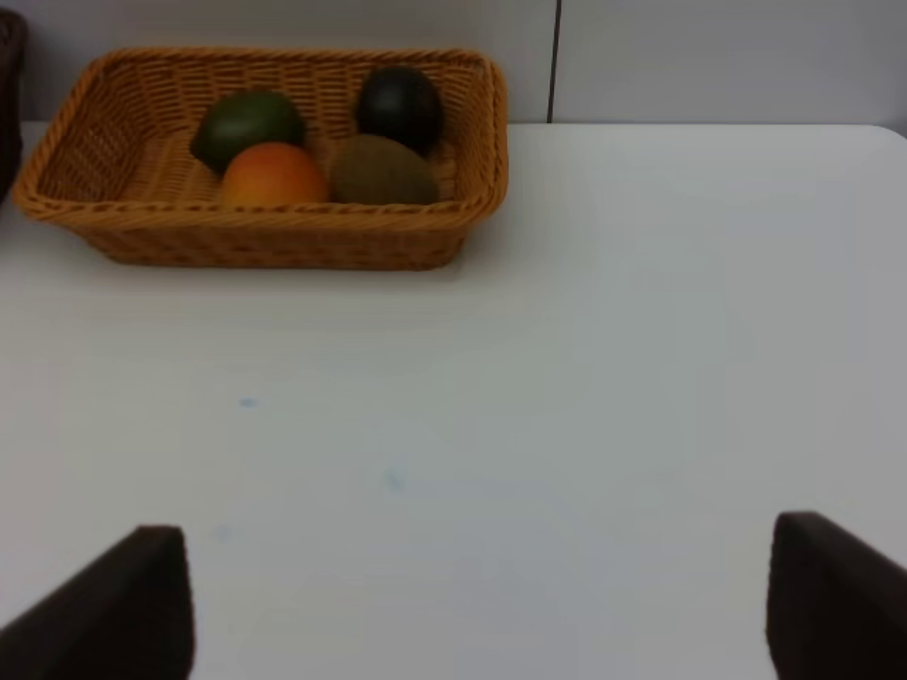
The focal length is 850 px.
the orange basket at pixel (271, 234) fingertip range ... 370 mm.
